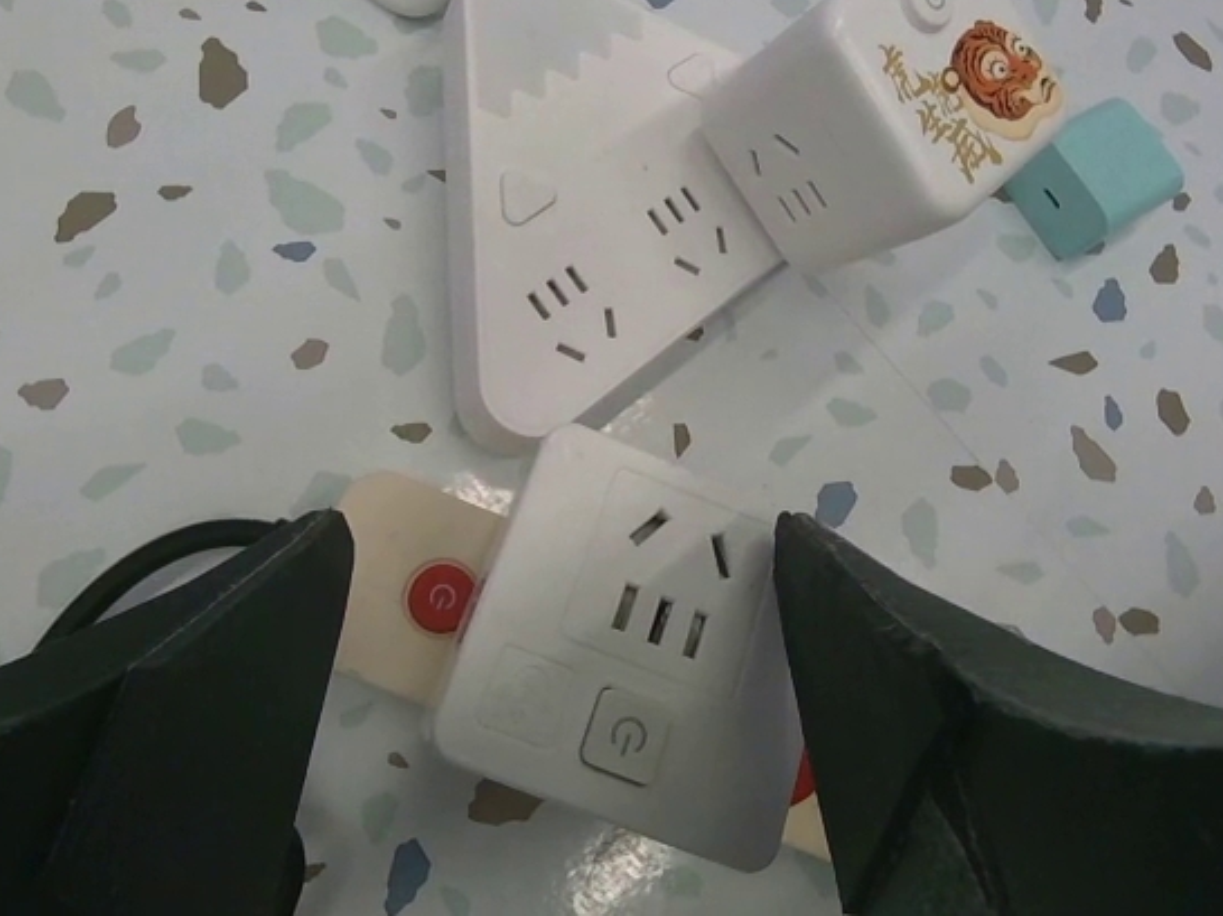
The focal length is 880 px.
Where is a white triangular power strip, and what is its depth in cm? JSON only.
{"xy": [605, 234], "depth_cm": 22.9}
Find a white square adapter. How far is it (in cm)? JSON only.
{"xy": [621, 686], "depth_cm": 14.0}
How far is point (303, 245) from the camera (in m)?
0.249
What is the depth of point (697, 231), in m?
0.238
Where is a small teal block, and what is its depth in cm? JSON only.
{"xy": [1109, 171], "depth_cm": 28.6}
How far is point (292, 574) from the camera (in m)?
0.119
